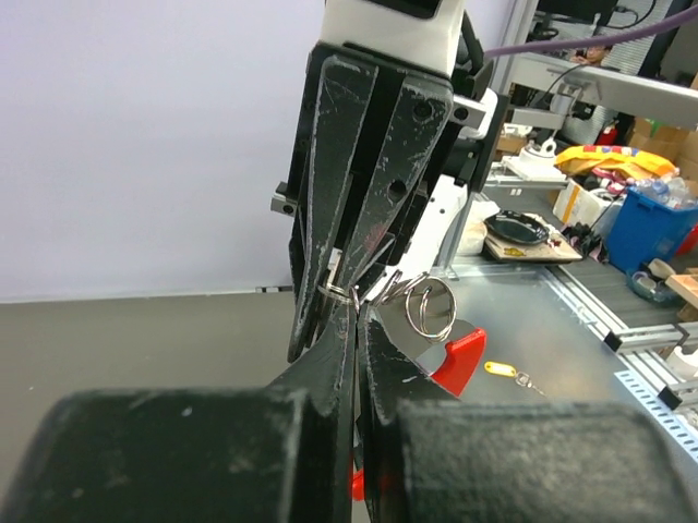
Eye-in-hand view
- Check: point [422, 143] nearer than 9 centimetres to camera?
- no
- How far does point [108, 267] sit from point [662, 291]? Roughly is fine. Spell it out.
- two hundred seventy-five centimetres
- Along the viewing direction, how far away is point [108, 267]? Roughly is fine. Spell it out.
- seventy-two centimetres
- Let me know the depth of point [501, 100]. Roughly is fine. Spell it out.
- fifty-one centimetres
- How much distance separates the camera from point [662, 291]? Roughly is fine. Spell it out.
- two hundred forty centimetres
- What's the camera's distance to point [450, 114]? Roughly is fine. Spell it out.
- eighteen centimetres
